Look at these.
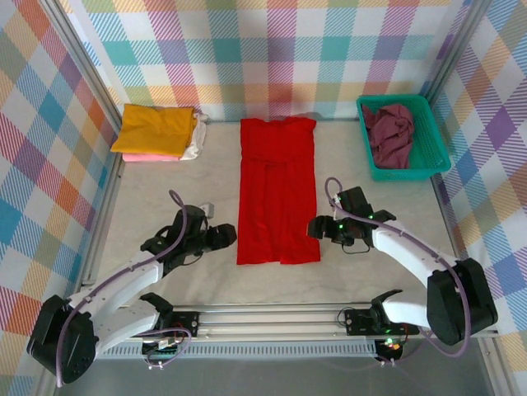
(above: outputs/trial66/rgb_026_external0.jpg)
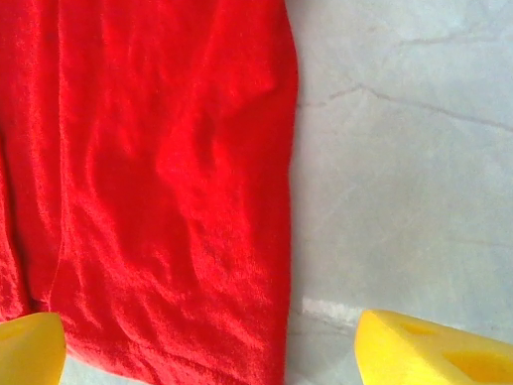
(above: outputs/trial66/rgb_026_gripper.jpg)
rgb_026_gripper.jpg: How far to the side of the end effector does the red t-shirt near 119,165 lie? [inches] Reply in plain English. Relative to the jaws, the side-to-side position of the red t-shirt near 119,165 is 1.5 in to the left.
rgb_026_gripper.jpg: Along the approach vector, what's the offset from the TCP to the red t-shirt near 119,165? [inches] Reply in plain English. The forward distance from the fingertips along the tool axis to the red t-shirt near 119,165 is 3.4 in.
